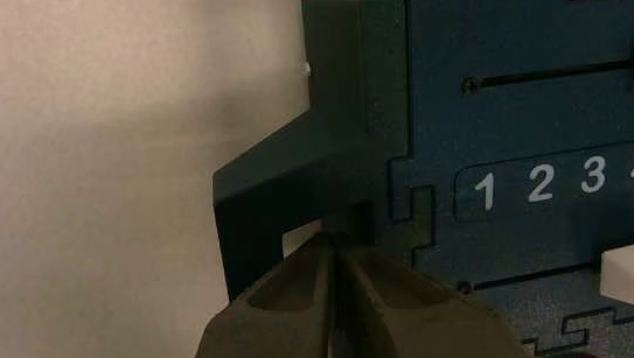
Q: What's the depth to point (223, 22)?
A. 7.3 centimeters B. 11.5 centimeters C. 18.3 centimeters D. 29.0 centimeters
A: C. 18.3 centimeters
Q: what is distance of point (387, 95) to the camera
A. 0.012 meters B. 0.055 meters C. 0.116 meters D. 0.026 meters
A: C. 0.116 meters
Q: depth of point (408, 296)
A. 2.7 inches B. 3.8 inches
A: B. 3.8 inches
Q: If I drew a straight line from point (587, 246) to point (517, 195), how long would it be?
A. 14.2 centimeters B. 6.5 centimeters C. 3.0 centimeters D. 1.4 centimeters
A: C. 3.0 centimeters
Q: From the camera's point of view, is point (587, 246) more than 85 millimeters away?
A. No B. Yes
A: B. Yes
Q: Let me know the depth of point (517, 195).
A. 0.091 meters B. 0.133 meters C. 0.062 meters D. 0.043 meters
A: B. 0.133 meters
